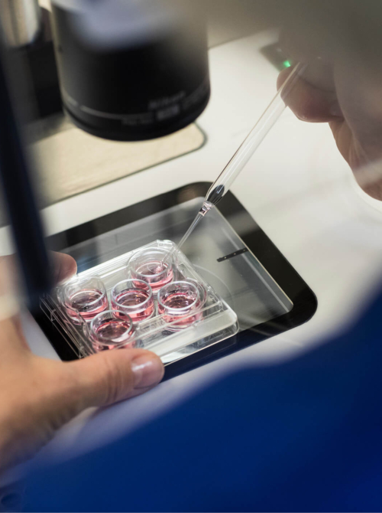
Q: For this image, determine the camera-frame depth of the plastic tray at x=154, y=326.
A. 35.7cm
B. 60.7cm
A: A
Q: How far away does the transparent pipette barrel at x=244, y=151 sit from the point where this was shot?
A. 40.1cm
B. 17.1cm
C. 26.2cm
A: A
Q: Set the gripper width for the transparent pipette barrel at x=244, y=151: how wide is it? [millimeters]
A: 6mm.
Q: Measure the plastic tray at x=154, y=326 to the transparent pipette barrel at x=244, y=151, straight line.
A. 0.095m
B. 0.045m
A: A
